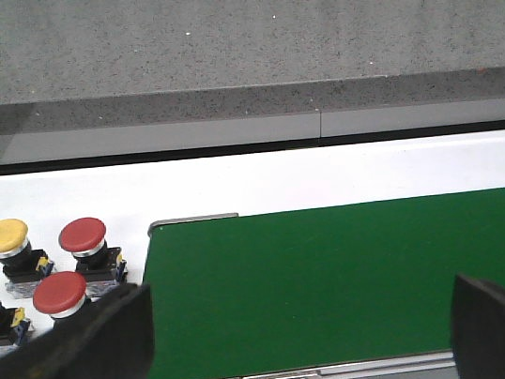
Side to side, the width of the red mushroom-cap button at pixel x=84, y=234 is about 3.7 centimeters.
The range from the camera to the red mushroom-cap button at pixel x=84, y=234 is 39.4 centimeters.
